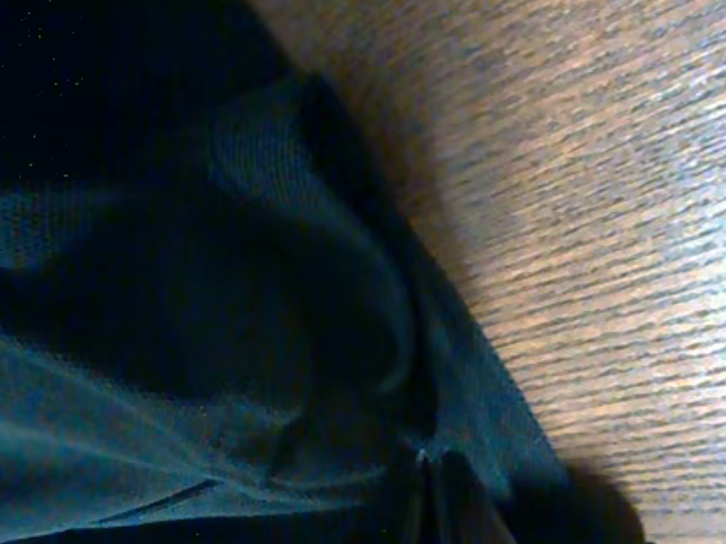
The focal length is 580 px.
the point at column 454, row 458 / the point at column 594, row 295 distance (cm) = 3
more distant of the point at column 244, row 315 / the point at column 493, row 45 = point at column 244, row 315
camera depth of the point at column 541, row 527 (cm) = 11
